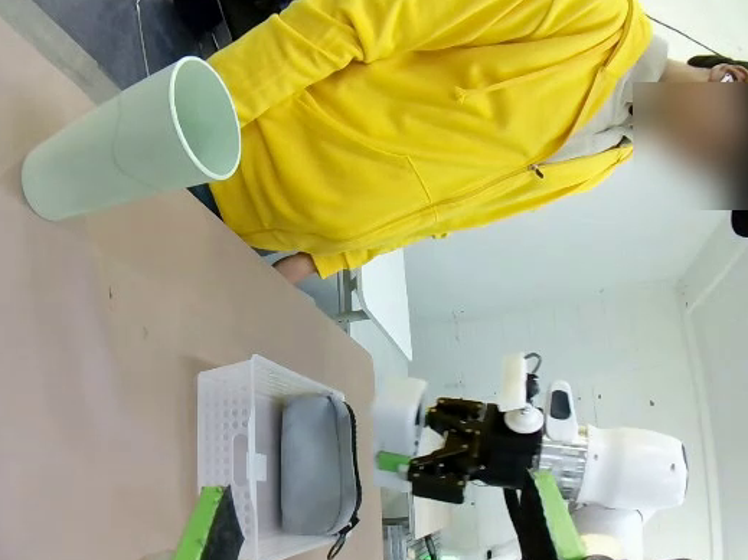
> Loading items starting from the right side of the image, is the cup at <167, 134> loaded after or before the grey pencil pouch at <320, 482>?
After.
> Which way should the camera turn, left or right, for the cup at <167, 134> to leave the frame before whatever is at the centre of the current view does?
Right.
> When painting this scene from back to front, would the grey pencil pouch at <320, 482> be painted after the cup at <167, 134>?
No.
